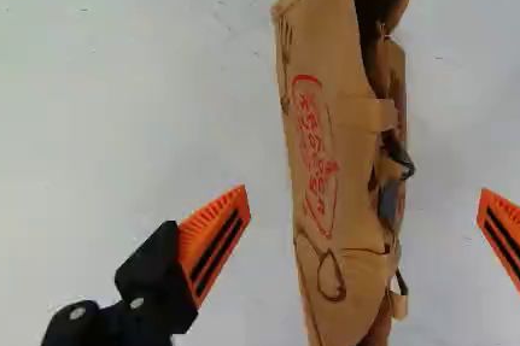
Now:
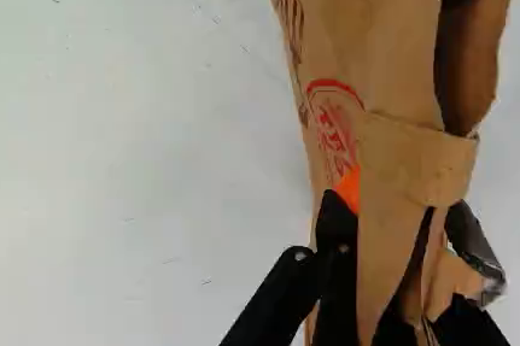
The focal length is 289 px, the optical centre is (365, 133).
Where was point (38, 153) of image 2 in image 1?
[63, 148]
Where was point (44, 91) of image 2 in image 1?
[70, 90]
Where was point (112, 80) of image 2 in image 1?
[135, 81]
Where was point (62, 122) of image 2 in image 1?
[87, 119]
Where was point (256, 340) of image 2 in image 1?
on the gripper
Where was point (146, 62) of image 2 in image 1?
[166, 64]
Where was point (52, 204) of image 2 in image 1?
[74, 195]
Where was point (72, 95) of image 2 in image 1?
[98, 95]
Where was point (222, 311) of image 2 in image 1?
[231, 297]
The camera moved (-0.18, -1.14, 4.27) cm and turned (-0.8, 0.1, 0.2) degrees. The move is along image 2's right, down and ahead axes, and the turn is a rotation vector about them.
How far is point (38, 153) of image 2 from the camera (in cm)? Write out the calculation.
Match in image 1: (63, 148)
Lens distortion: too large to triangulate
Depth by eye ≈ 45.1 cm
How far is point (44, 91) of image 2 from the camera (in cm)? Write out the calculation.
Match in image 1: (70, 90)
Lens distortion: too large to triangulate
Depth by eye ≈ 42.7 cm
